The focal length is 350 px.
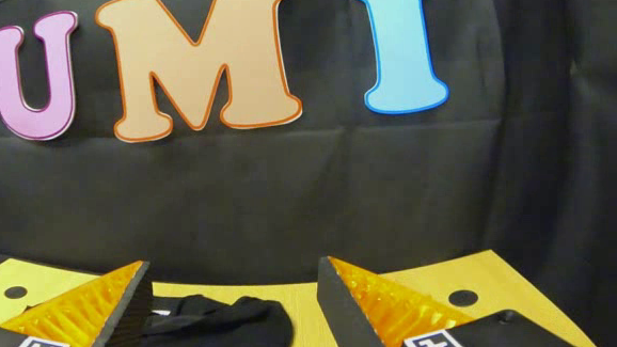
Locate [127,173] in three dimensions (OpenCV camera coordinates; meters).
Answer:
(-0.352, 0.005, 0.627)

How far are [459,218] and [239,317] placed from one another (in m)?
0.474

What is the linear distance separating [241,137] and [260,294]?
1.093 feet

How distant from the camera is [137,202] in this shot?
0.643 m

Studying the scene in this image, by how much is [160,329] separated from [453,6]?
0.817m

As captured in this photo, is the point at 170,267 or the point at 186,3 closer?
the point at 186,3

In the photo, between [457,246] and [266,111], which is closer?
[266,111]

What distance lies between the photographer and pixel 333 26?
0.583m

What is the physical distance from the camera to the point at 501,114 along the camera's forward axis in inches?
25.11

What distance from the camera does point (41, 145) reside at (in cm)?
60.1

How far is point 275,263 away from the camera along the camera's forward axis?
68.5 cm

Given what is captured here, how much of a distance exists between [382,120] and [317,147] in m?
0.132

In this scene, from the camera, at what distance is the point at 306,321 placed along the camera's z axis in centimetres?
52.1

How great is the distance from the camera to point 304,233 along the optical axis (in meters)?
0.672

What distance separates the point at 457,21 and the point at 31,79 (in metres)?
0.912

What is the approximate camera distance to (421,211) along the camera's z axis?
67.3cm

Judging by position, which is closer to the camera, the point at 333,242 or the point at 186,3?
the point at 186,3

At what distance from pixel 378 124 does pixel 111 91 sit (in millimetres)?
515

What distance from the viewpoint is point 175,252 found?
0.671 metres

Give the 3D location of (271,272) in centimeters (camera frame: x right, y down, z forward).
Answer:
(-6.5, 22.9, 69.0)

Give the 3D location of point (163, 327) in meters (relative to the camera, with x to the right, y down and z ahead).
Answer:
(-0.200, 0.272, 0.454)
